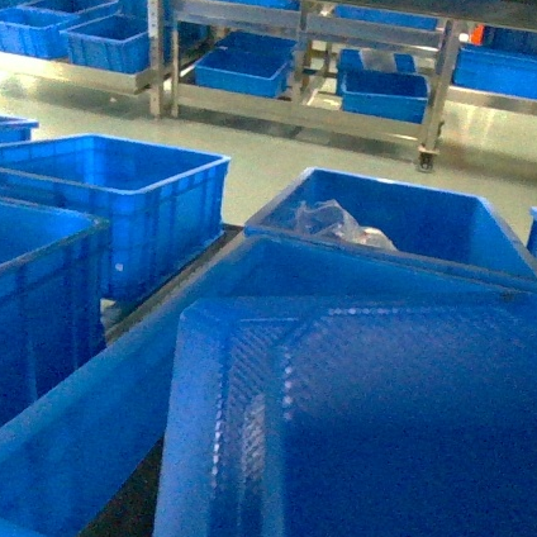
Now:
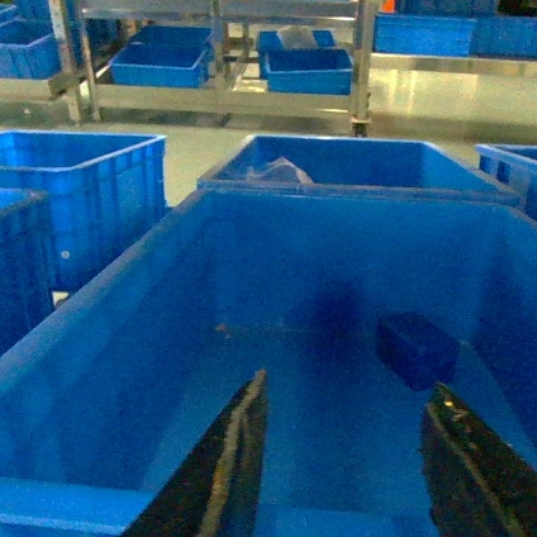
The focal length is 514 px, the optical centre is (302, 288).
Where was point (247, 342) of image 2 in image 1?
hidden
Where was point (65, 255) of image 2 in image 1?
[119, 267]
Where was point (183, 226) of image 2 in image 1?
[226, 274]
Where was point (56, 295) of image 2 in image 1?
[104, 303]
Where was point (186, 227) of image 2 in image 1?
[230, 274]
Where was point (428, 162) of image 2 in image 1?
[478, 224]
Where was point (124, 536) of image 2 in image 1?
on the gripper
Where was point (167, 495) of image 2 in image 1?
on the gripper
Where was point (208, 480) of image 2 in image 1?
on the gripper
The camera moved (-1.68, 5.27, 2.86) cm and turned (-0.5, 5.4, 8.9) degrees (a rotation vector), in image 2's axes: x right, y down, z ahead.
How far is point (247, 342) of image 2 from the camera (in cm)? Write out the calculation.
Match in image 1: hidden, so can't triangulate
Estimated depth: about 54.1 cm
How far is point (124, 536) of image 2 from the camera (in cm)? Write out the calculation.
Match in image 1: it moves with the camera, so can't triangulate
Estimated depth: about 6.4 cm
